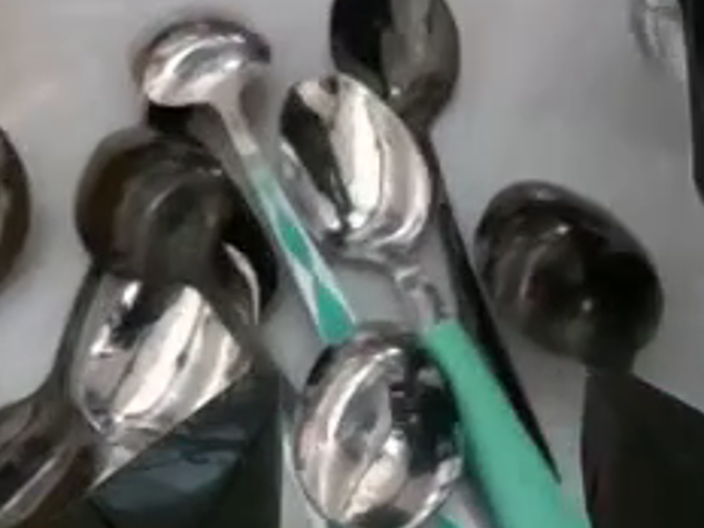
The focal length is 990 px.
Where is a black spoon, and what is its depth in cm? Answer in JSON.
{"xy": [572, 280], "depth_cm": 25.0}
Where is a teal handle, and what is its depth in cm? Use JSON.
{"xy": [544, 526], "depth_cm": 21.8}
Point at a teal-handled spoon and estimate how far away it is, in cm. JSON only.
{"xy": [362, 177], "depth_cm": 26.8}
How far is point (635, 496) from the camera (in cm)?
8.7
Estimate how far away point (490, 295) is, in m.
0.256
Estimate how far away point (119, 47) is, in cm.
32.1
